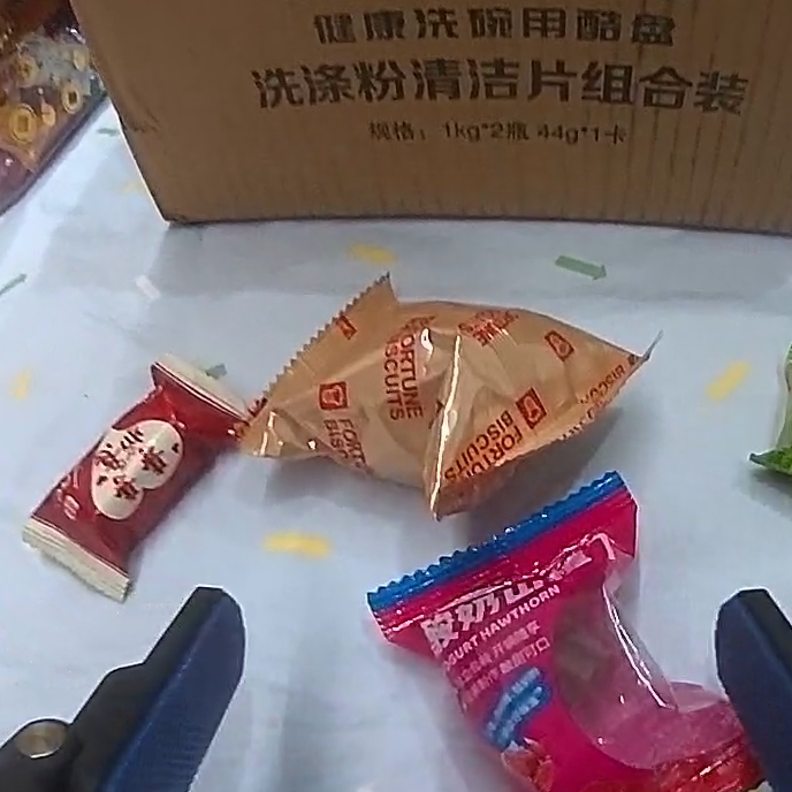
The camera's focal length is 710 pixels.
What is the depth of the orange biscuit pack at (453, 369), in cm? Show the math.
Real size ≈ 4.0 cm
Edges: (414, 485), (475, 306)
Size in the image = sqrt((475 - 414)^2 + (485 - 306)^2) = 189 px
Depth = focal length * real size / size in the image = 710 * 4.0 / 189 = 15.0 cm
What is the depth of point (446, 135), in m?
0.188
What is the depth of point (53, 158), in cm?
26.9
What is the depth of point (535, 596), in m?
0.123
